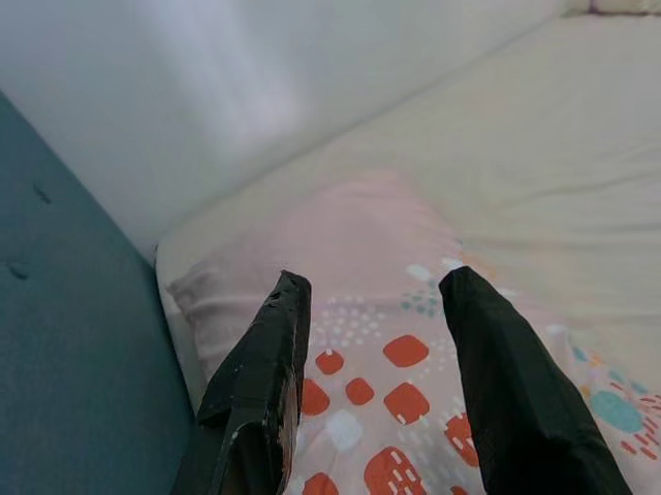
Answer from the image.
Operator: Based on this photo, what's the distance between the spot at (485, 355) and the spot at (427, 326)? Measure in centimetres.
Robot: 27.7 centimetres
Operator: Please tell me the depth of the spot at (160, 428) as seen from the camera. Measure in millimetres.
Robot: 457 millimetres
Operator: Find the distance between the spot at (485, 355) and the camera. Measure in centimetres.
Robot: 8.1 centimetres
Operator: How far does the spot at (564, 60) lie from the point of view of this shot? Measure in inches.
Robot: 36.9 inches
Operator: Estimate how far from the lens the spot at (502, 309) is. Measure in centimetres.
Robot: 8.5 centimetres
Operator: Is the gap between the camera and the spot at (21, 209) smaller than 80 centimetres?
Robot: yes
